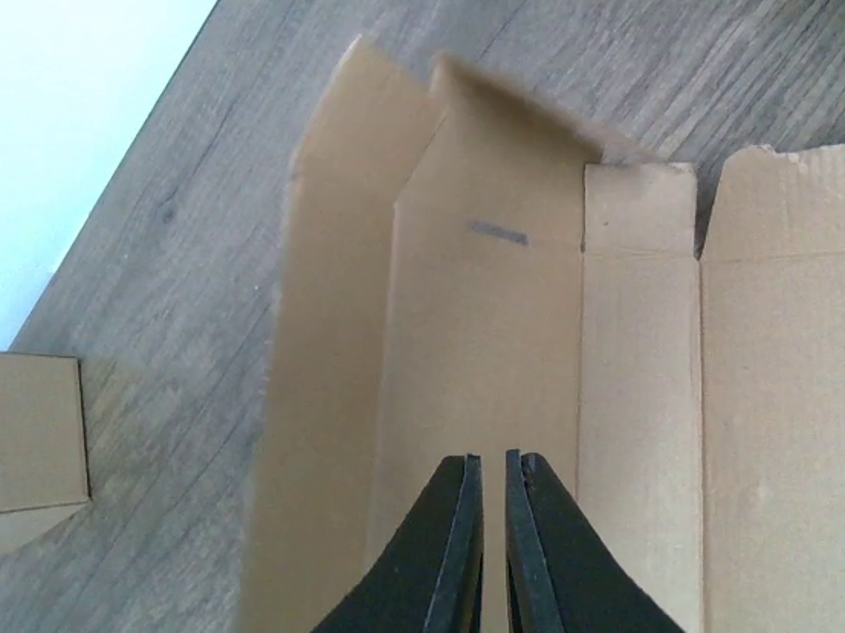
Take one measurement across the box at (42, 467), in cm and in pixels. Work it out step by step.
Physical span: about 12.1 cm
Endpoints: (42, 357), (42, 532)
Span in pixels = 532 - 357 = 175 px
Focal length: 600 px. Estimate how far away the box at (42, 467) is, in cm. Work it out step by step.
Distance = focal length * physical span / span in pixels = 600 * 12.1 / 175 = 41.5 cm
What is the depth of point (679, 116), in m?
0.269
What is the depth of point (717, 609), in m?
0.222
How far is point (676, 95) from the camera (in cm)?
27.2
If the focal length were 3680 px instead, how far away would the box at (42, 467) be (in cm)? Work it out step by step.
Distance = focal length * physical span / span in pixels = 3680 * 12.1 / 175 = 254.4 cm
